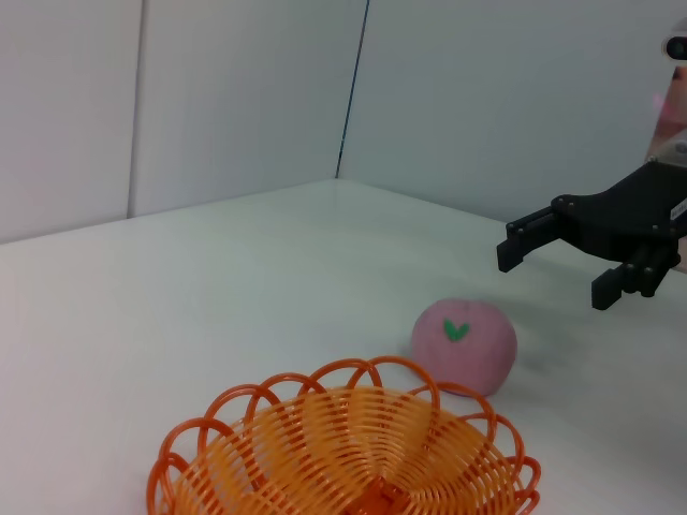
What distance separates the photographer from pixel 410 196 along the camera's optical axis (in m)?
0.846

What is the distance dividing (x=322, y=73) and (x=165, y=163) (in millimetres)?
254

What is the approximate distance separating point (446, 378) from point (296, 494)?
0.454ft

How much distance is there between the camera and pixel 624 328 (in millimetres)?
530

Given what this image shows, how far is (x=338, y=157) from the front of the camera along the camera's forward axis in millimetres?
860

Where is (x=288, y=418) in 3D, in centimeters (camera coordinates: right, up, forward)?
(-2.0, -6.8, 27.9)

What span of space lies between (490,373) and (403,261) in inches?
9.21

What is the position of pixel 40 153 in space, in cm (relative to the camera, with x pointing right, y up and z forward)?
(-21.7, 7.9, 48.5)

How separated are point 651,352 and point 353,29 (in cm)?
50.5

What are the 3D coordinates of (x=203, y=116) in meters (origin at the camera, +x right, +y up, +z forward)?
(-0.125, 0.136, 0.616)

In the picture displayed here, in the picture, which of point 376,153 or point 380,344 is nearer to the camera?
point 380,344

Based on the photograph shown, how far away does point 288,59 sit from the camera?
699 millimetres

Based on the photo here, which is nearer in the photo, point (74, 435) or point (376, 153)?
point (74, 435)

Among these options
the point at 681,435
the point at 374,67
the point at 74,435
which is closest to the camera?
the point at 74,435

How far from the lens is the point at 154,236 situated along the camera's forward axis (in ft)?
1.805

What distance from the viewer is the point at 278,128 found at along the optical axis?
2.371 feet

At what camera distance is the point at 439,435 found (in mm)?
300

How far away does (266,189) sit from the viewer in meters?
0.742

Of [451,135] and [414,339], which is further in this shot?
[451,135]

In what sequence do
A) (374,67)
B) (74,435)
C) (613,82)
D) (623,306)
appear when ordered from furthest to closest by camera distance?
(374,67)
(613,82)
(623,306)
(74,435)

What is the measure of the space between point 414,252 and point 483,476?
0.361 metres

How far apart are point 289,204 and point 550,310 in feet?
1.006

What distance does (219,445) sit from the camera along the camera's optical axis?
25.2 cm
